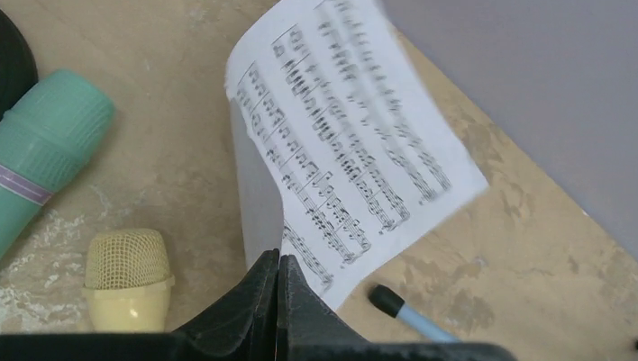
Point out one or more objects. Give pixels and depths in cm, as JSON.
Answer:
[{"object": "white sheet", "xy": [354, 148], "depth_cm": 29.8}, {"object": "teal microphone", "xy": [3, 185], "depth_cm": 18.4}]

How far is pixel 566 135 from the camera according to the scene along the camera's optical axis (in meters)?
0.404

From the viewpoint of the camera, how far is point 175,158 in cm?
26.3

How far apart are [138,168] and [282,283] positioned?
18.5cm

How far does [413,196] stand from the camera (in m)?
0.319

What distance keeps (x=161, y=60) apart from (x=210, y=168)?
0.267 feet

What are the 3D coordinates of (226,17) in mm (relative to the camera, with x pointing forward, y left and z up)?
(292, 70, 122)

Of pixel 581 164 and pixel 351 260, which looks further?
pixel 581 164

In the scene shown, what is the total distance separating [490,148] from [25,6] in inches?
16.21

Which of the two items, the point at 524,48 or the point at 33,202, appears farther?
the point at 524,48

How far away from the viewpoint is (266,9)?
0.309 m

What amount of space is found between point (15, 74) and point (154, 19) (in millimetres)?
95

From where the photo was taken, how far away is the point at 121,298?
197mm

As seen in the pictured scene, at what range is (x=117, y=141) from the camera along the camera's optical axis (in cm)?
24.7

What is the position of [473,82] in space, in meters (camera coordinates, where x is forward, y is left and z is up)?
(0.397, -0.153, 0.097)

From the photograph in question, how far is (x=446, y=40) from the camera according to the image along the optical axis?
14.52 inches

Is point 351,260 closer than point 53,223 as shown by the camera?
No

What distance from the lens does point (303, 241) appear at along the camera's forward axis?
291 millimetres
